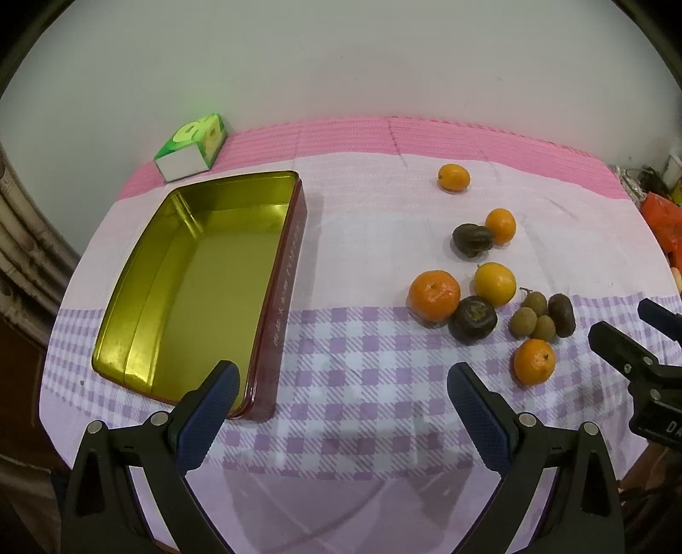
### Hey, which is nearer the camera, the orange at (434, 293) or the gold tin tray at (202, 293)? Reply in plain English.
Of the two, the orange at (434, 293) and the gold tin tray at (202, 293), the one nearest the camera is the orange.

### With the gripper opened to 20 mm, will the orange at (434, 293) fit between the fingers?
no

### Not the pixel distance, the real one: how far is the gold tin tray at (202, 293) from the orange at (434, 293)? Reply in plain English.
From the gold tin tray at (202, 293) to the orange at (434, 293) it is 214 mm.

